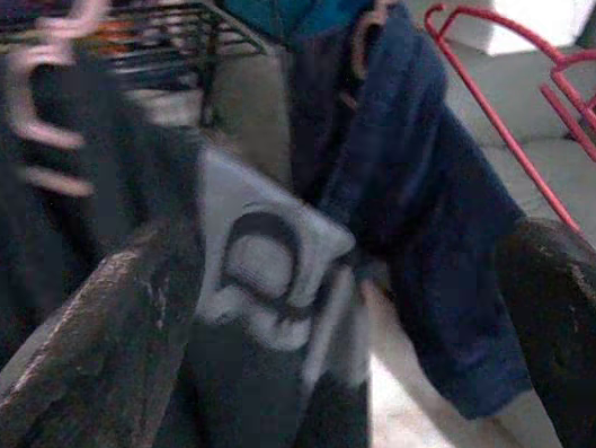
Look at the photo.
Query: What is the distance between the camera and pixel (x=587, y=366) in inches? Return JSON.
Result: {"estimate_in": 2.7}
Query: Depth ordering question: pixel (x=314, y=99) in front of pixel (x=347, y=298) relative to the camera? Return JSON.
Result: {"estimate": false}
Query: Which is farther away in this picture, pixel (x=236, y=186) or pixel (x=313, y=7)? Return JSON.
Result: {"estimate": "pixel (x=313, y=7)"}
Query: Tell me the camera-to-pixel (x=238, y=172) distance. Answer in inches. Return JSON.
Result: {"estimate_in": 10.7}
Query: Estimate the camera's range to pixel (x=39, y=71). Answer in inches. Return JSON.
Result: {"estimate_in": 9.9}
